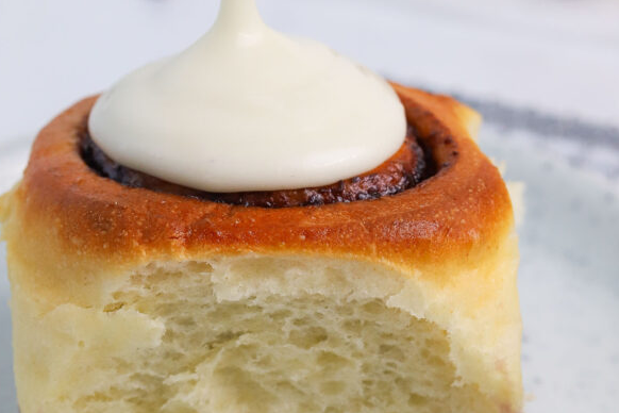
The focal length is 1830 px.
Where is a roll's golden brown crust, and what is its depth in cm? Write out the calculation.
Pixel: (264, 345)
Edges: (17, 353), (519, 332)
Apparent size = sqrt((519 - 17)**2 + (353 - 332)**2) = 502 px
True size ~ 7.5 cm
Distance = focal length * true size / apparent size = 1830 * 7.5 / 502 = 27.3 cm
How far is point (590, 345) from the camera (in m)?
0.31
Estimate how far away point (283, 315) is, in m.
0.27
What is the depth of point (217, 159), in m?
0.27
